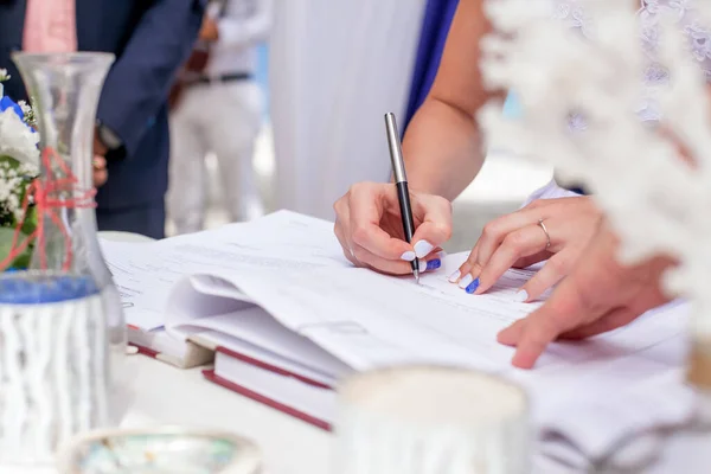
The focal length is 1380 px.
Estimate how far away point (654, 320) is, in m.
1.037
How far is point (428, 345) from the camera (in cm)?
92.6
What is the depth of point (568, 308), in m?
0.911
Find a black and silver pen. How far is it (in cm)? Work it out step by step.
Pixel: (401, 184)
Edge pixels: (389, 113), (418, 282)
Size in pixels = √((418 - 389)² + (282 - 113)²) = 171 px
Actual size ≈ 15.5 cm
Depth = focal length × actual size / size in pixels = 1380 × 15.5 / 171 = 125.1 cm
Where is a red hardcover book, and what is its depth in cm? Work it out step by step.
Pixel: (274, 386)
Edge pixels: (215, 363), (333, 411)
Size in pixels = √((333 - 215)² + (411 - 363)²) = 127 px
Actual size ≈ 8.8 cm
Depth = focal length × actual size / size in pixels = 1380 × 8.8 / 127 = 95.6 cm
